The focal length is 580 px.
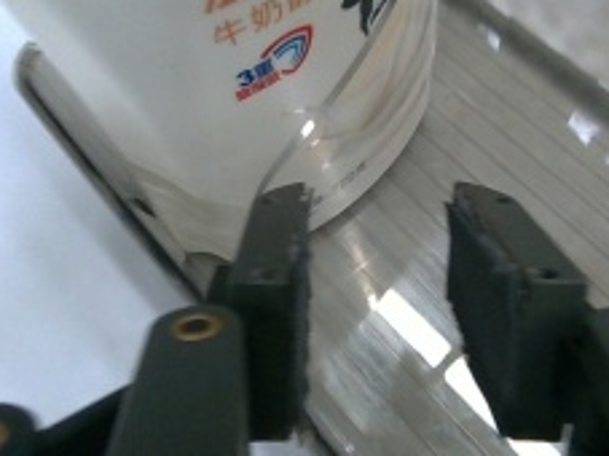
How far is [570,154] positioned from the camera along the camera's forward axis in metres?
0.194

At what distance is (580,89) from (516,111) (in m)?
0.025

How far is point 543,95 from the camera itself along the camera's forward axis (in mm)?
202

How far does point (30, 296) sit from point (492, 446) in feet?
0.505

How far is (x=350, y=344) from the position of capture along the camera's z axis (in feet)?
0.597

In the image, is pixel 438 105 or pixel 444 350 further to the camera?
pixel 438 105

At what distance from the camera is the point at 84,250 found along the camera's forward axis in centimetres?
20.3

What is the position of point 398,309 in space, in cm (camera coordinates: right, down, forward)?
(3.0, 2.6, 18.4)

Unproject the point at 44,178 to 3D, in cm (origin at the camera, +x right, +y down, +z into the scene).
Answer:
(-9.5, -1.8, 21.5)

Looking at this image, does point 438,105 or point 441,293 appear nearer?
point 441,293

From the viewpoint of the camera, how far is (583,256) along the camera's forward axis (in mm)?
182

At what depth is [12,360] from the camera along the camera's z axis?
0.192 metres

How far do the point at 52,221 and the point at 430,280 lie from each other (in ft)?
0.434

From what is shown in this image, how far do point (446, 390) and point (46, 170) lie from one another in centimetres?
15.9

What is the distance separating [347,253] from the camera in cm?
19.2

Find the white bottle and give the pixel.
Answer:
[274, 25]

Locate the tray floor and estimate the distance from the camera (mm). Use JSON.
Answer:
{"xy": [596, 183], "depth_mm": 189}

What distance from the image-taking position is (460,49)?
8.37 inches

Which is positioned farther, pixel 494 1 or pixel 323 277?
pixel 494 1
